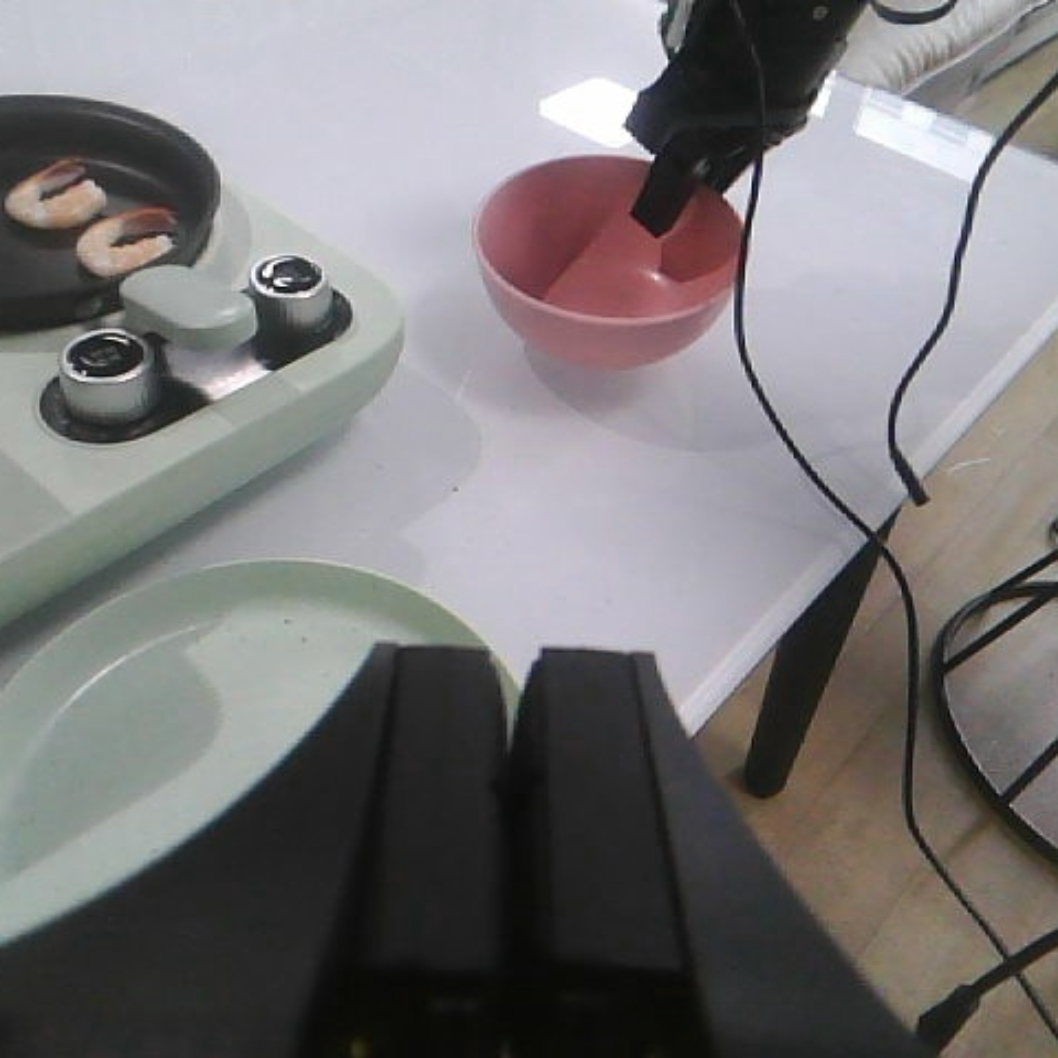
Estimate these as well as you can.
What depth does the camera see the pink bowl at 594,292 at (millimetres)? 567 mm
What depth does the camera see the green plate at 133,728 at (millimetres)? 374 mm
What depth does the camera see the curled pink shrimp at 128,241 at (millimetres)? 477 mm
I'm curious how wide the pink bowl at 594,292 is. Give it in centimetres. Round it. 13 cm
